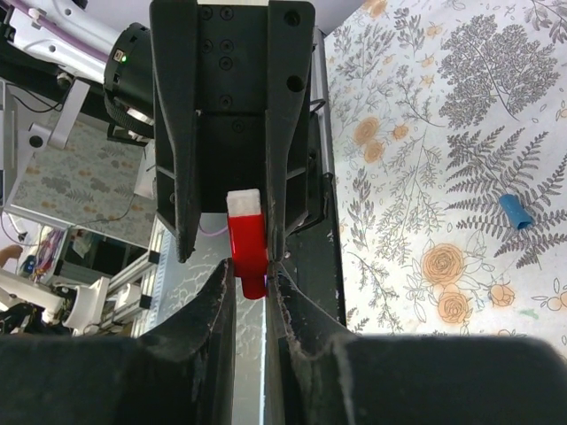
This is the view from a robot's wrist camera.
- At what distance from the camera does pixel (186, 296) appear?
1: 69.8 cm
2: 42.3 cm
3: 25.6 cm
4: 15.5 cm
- 1
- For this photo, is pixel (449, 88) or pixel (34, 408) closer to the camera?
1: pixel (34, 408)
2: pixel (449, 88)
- 1
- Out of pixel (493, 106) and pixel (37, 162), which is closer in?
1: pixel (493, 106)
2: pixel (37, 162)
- 1
